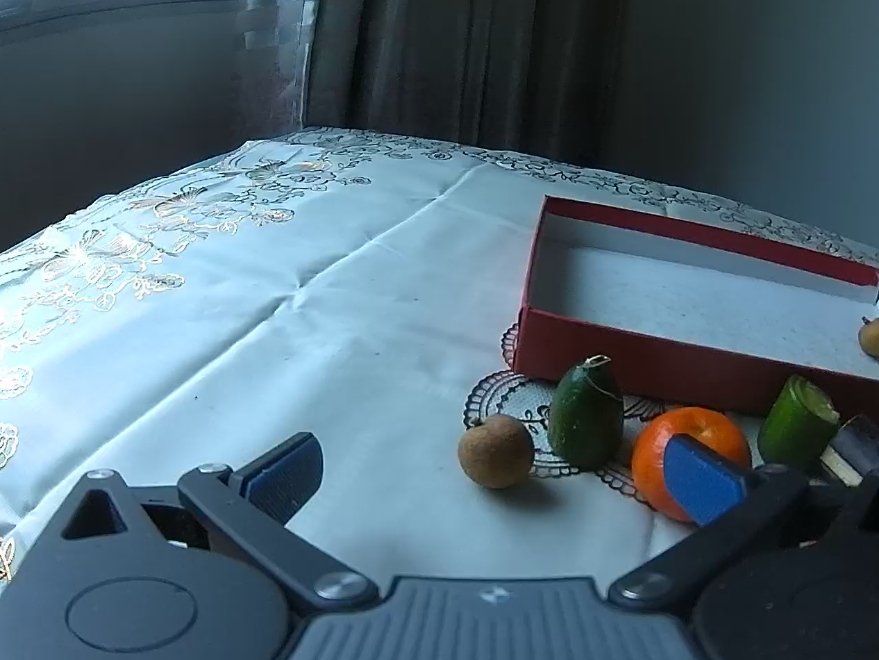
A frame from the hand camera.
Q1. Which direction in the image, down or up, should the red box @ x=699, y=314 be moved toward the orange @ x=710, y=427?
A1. down

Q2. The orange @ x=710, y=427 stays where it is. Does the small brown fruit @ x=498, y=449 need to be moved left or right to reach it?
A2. right

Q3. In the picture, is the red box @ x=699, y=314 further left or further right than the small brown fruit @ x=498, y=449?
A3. right

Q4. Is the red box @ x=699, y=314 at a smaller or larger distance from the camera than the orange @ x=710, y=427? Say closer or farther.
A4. farther

